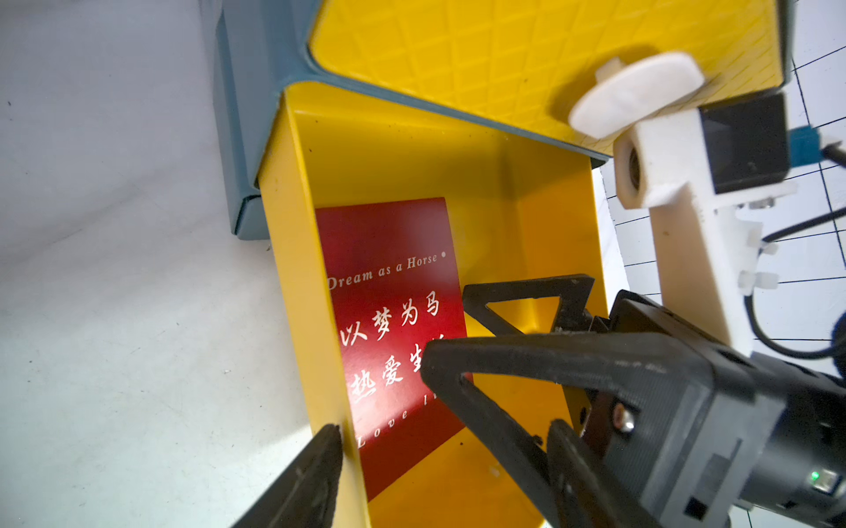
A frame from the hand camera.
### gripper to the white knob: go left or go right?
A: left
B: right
B

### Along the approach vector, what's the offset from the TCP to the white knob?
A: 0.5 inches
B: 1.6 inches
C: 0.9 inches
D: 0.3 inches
B

